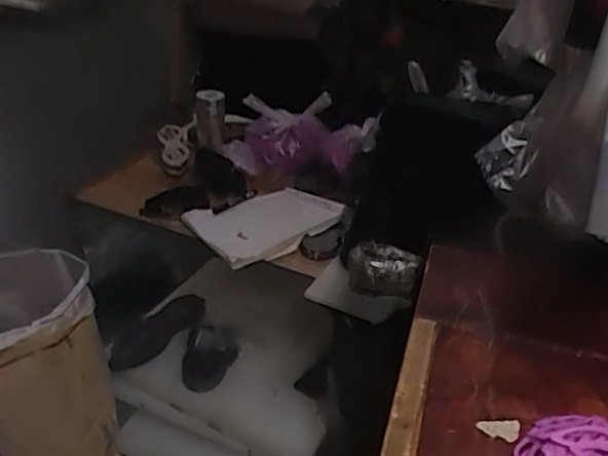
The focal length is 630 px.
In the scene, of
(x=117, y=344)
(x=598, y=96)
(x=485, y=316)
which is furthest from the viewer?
(x=117, y=344)

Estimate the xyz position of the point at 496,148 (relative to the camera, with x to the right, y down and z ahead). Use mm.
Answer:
(304, -126, 991)

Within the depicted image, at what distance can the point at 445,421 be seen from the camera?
661mm

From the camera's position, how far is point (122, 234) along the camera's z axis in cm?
206.2

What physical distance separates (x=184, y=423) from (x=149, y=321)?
0.272m

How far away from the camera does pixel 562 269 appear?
108.4cm

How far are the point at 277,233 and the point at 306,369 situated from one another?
43.4 cm

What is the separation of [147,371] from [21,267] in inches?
15.27

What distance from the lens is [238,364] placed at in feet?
5.165

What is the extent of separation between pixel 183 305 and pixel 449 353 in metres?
1.085

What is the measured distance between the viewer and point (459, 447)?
0.633m

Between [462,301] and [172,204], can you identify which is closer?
[462,301]

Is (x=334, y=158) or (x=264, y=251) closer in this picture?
(x=264, y=251)

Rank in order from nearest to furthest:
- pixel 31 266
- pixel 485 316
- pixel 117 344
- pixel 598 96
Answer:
1. pixel 598 96
2. pixel 485 316
3. pixel 31 266
4. pixel 117 344

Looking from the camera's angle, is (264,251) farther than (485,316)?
Yes

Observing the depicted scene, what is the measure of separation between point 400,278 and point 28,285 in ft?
2.937

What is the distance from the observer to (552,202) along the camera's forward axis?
3.220 ft

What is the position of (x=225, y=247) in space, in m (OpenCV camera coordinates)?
(-0.159, 0.039, 1.274)

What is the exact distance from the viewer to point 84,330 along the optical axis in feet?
4.467

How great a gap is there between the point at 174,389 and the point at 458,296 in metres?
0.898

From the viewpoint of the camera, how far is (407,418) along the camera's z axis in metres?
0.645

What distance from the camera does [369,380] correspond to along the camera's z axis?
49.88 inches

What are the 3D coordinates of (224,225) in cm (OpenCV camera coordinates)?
(-17.3, -0.6, 136.2)
